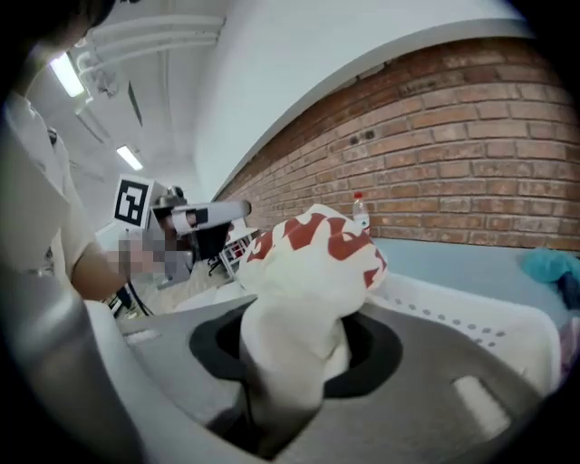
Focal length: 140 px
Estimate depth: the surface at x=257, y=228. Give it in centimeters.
165.9 cm
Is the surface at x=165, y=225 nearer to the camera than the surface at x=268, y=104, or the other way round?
the surface at x=165, y=225
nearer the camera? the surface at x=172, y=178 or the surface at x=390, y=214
the surface at x=390, y=214
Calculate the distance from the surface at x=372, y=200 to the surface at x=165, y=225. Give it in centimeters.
66.3 cm
